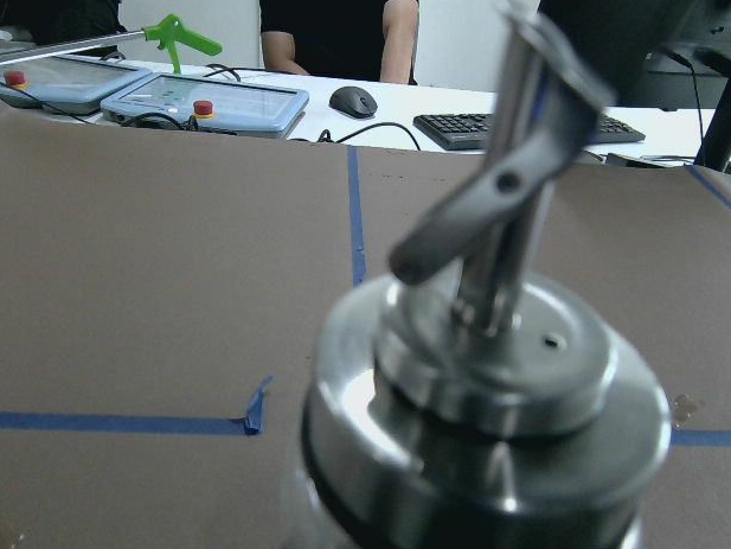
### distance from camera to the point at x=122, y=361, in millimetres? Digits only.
301

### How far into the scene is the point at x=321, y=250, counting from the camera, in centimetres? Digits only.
42.0

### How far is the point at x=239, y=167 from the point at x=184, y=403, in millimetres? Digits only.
302

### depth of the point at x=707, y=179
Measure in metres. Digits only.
0.635

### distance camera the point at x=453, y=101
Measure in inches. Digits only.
46.2

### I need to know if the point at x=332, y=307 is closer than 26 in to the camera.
yes

